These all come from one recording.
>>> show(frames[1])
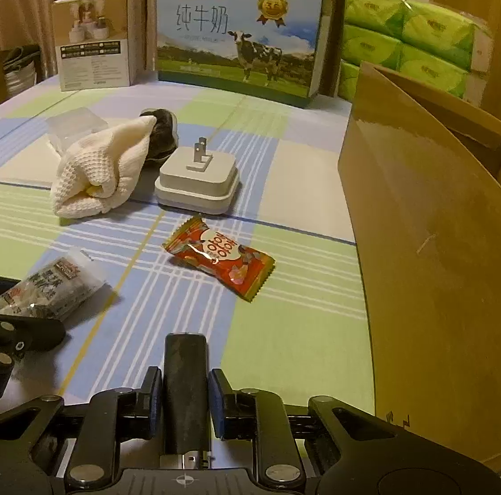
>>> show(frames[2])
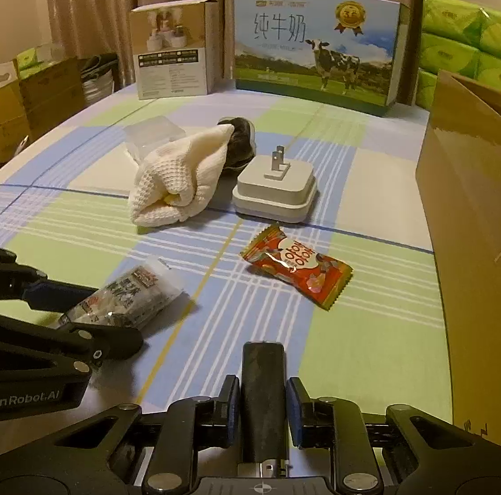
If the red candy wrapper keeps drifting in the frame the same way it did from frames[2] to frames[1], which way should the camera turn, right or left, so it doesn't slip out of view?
left
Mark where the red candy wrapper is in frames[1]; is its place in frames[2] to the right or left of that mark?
right
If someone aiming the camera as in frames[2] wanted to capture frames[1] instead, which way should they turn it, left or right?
right
